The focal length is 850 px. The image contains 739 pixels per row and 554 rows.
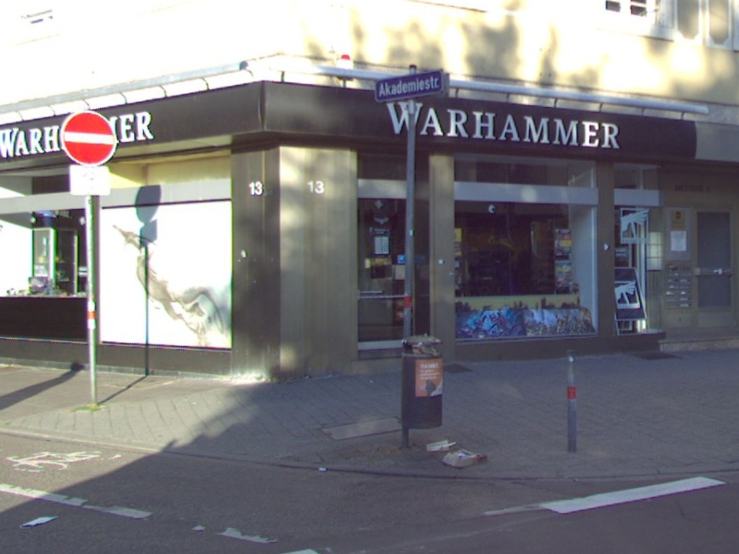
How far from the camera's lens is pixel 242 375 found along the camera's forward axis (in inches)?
447

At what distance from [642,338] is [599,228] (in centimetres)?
186

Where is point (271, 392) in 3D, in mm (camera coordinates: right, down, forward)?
(-1139, 1353, 10767)

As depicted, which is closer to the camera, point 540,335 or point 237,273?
point 237,273

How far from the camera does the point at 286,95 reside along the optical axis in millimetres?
10436

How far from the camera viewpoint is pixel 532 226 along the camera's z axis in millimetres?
16468

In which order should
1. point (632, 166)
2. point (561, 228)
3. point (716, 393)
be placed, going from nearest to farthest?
point (716, 393)
point (632, 166)
point (561, 228)

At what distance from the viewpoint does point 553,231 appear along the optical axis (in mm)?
16039

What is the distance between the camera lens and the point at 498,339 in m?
12.0

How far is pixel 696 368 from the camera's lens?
11531 mm

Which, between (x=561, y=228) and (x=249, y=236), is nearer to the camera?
(x=249, y=236)

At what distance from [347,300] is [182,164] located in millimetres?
3741

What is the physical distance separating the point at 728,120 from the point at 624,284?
329cm

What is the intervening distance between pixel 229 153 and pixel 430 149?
2.63m

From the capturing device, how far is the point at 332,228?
11.2m

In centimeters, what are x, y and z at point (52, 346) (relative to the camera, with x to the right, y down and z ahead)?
(-476, 101, 1419)

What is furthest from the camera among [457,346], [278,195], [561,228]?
[561,228]

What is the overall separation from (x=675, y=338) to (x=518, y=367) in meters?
3.62

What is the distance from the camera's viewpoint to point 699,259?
14.3 metres

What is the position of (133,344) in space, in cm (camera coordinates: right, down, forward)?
(-324, 91, 1285)

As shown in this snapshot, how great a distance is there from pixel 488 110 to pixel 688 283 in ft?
17.8

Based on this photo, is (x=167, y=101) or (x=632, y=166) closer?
(x=167, y=101)

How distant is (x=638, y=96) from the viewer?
12.7 metres
